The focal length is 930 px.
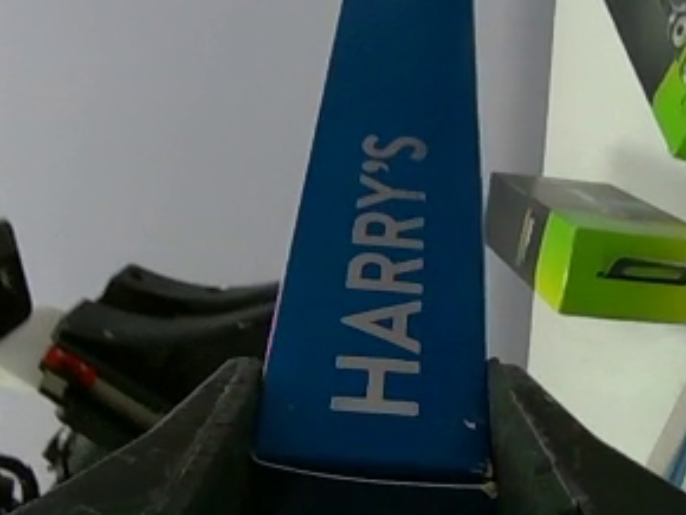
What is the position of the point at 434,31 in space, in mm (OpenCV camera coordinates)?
(22, -53, 219)

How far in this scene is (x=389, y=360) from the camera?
0.454 ft

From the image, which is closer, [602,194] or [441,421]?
[441,421]

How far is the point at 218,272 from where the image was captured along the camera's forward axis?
0.86 meters

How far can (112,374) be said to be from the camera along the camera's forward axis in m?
0.33

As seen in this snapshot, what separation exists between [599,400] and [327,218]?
0.58 m

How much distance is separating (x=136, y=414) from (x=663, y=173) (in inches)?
17.40

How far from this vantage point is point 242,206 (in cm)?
86.2

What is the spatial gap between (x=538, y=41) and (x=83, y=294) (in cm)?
49.8

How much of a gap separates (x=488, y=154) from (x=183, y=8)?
320 millimetres

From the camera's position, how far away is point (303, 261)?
0.16 m

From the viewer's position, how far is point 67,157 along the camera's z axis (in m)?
0.84

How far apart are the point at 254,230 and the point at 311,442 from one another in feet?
2.44

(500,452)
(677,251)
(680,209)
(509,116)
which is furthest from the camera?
(509,116)

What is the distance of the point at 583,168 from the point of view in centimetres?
77.8

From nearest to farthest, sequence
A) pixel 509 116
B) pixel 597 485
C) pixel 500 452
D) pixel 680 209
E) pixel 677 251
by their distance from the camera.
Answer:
pixel 597 485
pixel 500 452
pixel 677 251
pixel 680 209
pixel 509 116

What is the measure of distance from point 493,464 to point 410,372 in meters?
0.02

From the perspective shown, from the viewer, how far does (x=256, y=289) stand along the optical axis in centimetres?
36.3

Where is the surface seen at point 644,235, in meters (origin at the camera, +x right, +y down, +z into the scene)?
(0.179, -0.013, 0.546)

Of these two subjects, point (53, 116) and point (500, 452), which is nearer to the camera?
point (500, 452)

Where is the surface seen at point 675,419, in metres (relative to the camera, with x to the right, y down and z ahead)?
(0.189, 0.092, 0.522)

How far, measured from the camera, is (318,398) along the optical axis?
0.437 ft

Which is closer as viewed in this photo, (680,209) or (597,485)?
(597,485)
